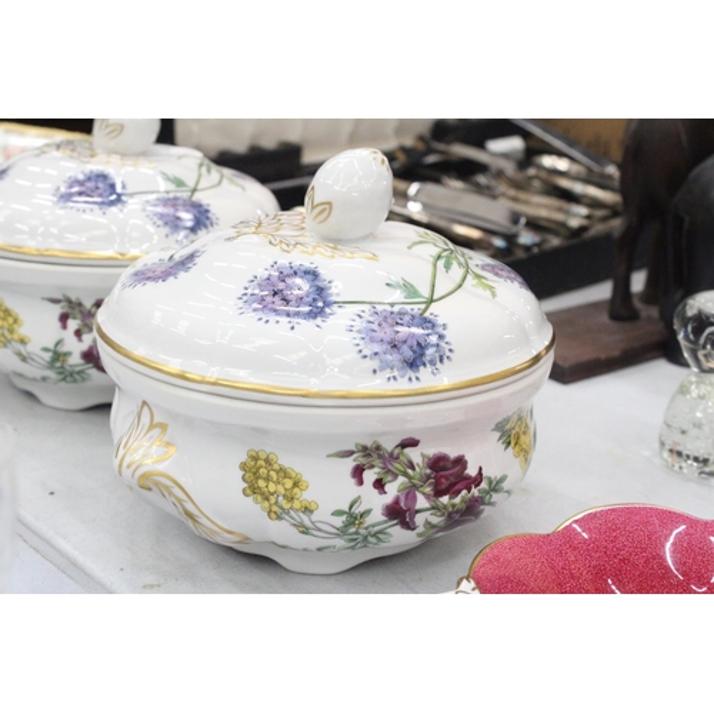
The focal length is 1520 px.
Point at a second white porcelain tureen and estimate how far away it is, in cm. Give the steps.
Location: (323, 376)
Edges: (117, 384), (546, 371)
Apparent size = √((546 - 117)² + (384 - 371)²) = 429 px
Real size ≈ 21.6 cm
Depth = focal length × real size / apparent size = 1520 × 21.6 / 429 = 76.5 cm
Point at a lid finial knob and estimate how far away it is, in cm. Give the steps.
Location: (350, 196)
Edges: (319, 237), (381, 153)
Apparent size = √((381 - 319)² + (237 - 153)²) = 104 px
Real size ≈ 5.5 cm
Depth = focal length × real size / apparent size = 1520 × 5.5 / 104 = 80.4 cm
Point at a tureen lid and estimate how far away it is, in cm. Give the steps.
Location: (327, 303)
Edges: (104, 303), (537, 303)
Apparent size = 537 - 104 = 433 px
Real size ≈ 21.9 cm
Depth = focal length × real size / apparent size = 1520 × 21.9 / 433 = 76.9 cm
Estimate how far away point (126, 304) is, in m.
0.799
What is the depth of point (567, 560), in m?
0.797
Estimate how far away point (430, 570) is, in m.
0.837
